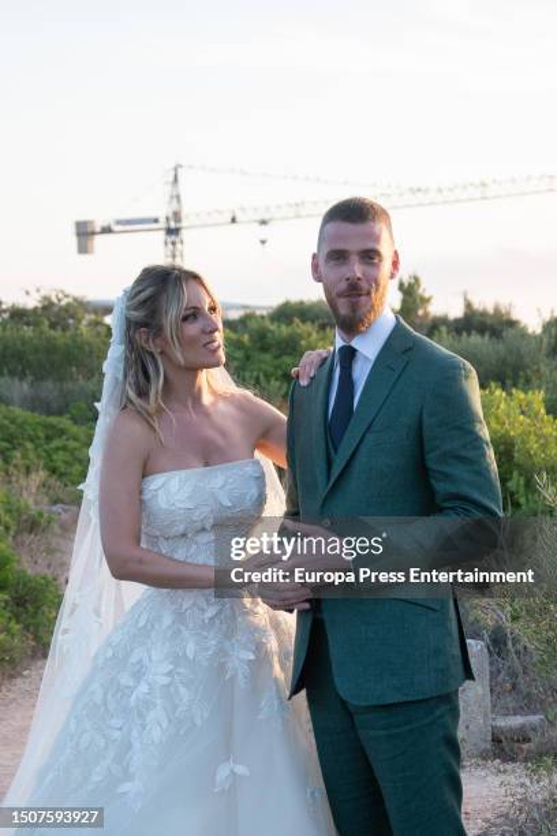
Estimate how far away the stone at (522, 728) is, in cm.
662.5
